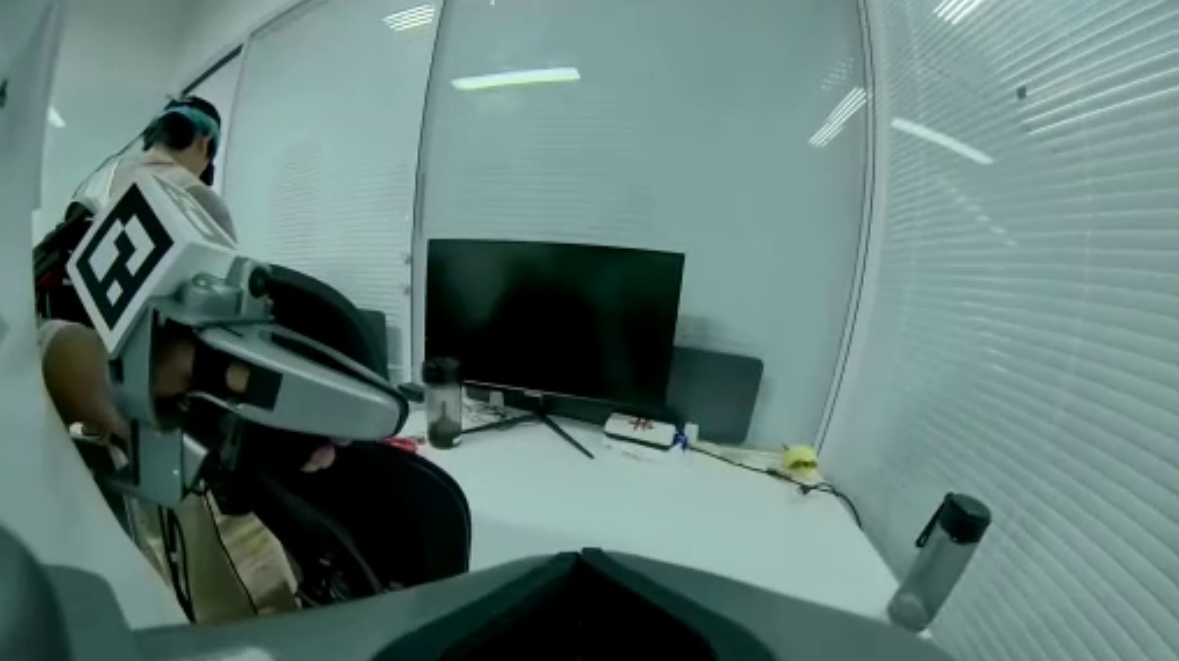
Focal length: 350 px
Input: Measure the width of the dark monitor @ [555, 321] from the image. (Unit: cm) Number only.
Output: 33.7
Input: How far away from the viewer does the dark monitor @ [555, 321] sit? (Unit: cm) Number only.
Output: 77.8
